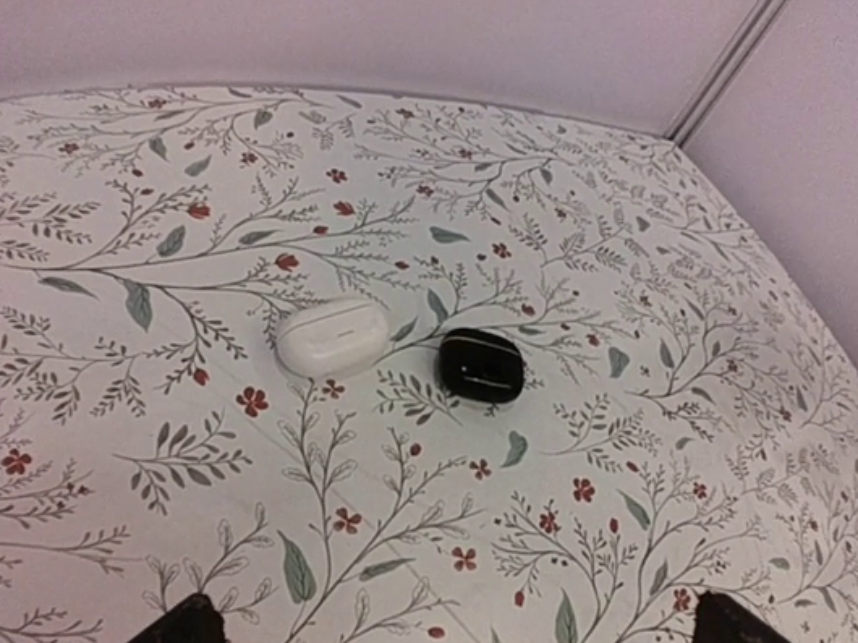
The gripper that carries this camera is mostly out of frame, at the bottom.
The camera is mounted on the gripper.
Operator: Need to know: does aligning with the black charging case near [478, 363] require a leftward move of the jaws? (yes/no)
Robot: no
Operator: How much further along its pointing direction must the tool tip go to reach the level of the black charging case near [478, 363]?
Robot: 0.222 m ahead.
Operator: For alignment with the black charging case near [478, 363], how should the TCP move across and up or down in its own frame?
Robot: Move the gripper 0.011 m right and 0.055 m down.
